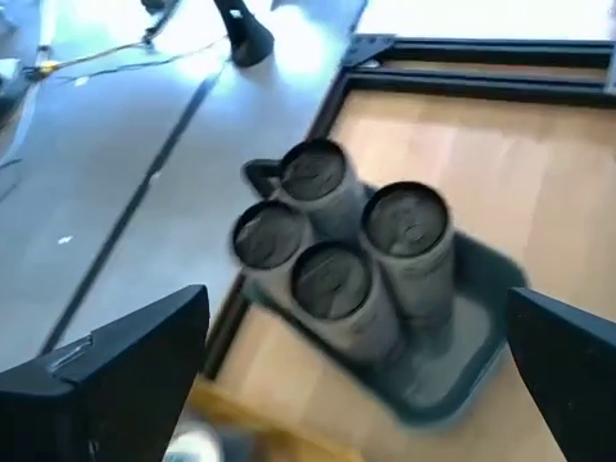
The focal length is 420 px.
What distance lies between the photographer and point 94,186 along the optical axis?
6.428 feet

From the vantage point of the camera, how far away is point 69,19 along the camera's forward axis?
285.8 cm

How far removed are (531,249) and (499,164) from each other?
0.099 metres

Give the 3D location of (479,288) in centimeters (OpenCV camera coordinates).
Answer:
(14.9, 5.0, 36.2)

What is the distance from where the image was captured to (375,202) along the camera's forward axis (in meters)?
0.272

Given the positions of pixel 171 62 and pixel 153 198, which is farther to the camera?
pixel 171 62

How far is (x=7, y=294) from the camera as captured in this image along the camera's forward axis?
1813mm

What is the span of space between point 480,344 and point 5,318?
2.026 metres

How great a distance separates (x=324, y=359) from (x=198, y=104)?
1.839 m

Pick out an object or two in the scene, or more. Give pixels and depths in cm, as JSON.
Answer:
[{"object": "grey-blue tray", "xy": [454, 372], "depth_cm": 35.1}]

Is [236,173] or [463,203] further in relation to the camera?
[236,173]

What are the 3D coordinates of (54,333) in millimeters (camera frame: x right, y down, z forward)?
(-1004, 404, 1622)

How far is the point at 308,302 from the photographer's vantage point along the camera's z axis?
0.256 m

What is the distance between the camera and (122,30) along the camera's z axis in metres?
2.547

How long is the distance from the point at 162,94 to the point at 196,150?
1.671ft

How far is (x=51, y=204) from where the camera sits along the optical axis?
2001 mm

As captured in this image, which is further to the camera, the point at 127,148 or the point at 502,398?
the point at 127,148

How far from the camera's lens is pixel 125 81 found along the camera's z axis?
228.6 centimetres
